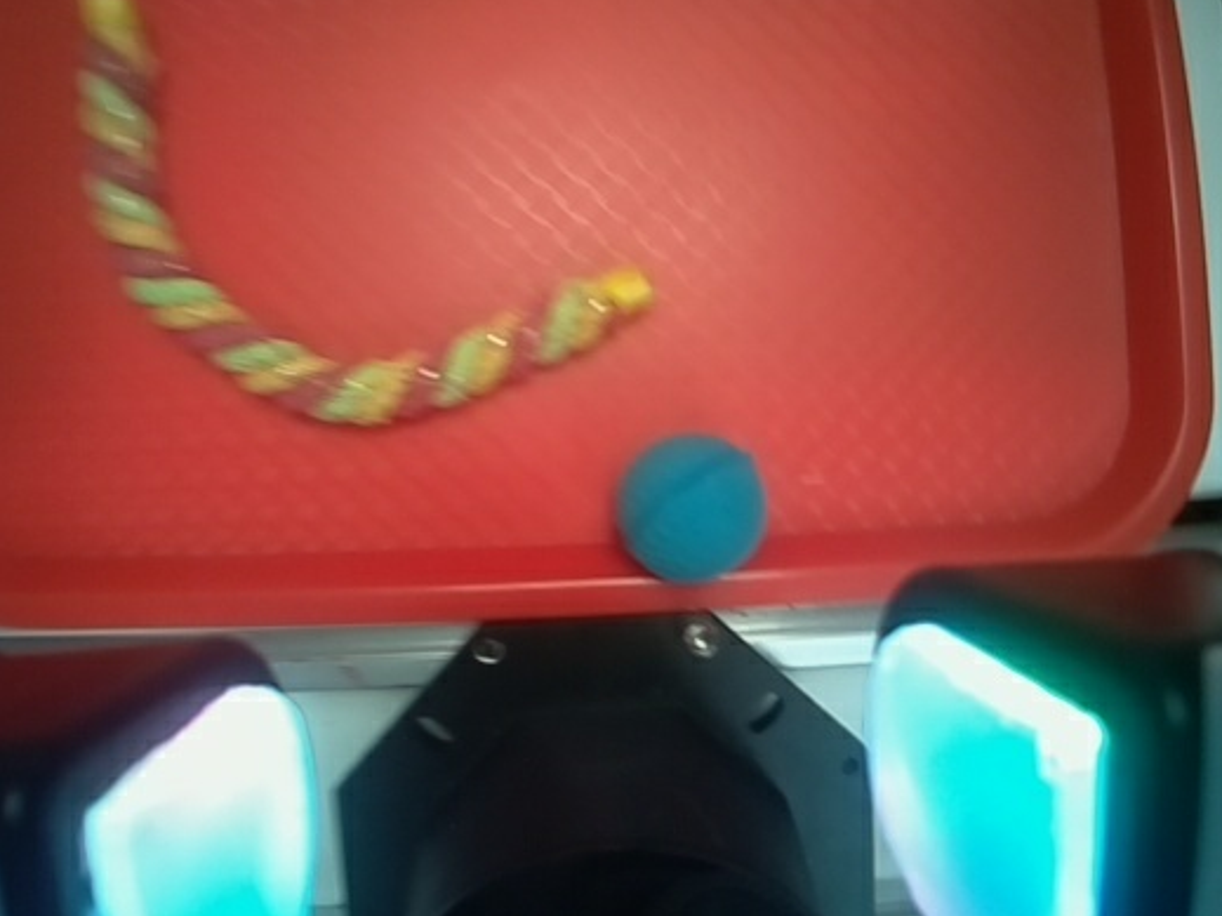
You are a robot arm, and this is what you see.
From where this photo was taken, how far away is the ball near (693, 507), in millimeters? 192 millimeters
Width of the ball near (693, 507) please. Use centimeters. 3.8 centimeters
